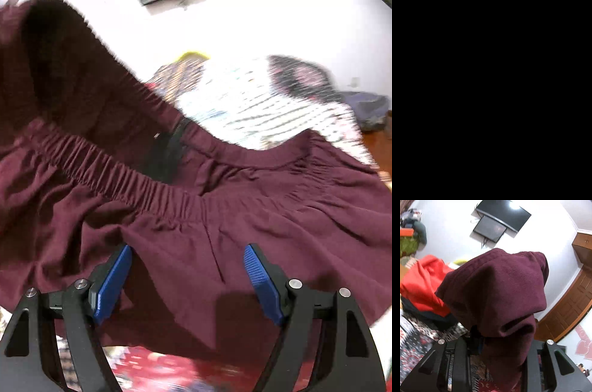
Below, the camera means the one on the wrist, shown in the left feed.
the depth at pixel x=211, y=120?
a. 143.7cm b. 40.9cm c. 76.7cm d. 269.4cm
b. 40.9cm
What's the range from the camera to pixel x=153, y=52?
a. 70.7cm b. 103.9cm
b. 103.9cm
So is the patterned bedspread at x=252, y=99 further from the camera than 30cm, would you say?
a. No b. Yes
b. Yes
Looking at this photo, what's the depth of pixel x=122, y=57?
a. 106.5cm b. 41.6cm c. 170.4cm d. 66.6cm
a. 106.5cm
